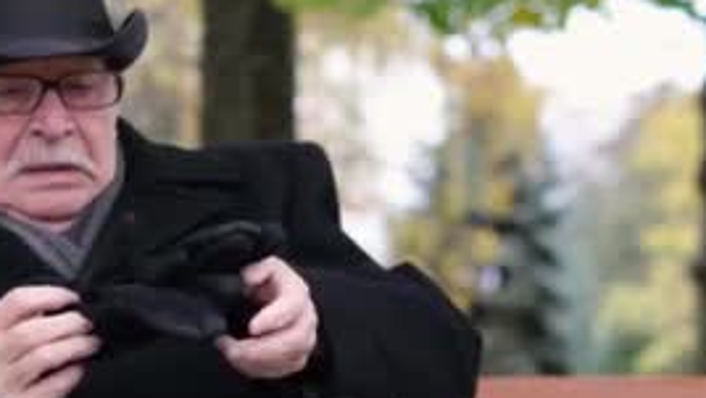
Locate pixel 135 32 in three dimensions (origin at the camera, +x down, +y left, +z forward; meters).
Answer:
(-0.22, 0.29, 3.39)

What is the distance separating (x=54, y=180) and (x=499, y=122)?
22608 mm

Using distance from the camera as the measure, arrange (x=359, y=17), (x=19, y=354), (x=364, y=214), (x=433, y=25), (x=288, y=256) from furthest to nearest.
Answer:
(x=364, y=214) > (x=359, y=17) > (x=433, y=25) > (x=288, y=256) > (x=19, y=354)

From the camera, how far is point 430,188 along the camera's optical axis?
35071 millimetres

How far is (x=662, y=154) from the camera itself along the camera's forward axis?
40.5m

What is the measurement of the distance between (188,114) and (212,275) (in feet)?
71.3

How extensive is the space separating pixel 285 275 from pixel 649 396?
1.48 m

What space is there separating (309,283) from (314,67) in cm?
2159

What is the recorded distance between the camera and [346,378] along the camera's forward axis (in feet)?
10.4

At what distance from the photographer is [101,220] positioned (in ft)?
11.4

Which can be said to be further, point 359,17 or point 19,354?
point 359,17

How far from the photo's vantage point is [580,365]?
63.0m

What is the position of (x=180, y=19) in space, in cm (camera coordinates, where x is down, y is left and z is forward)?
(-169, 163, 2422)

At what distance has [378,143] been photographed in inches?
1086

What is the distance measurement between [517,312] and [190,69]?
5927mm

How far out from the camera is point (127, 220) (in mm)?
3136

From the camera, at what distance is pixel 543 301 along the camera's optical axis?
31829 millimetres

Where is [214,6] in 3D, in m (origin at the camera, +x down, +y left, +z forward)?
(-0.63, 0.45, 8.42)

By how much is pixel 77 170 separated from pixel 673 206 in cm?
4462

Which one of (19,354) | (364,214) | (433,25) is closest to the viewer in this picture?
(19,354)

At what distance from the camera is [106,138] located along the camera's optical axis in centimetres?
346

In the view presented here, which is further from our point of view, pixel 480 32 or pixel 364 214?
pixel 364 214

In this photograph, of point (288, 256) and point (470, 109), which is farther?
point (470, 109)
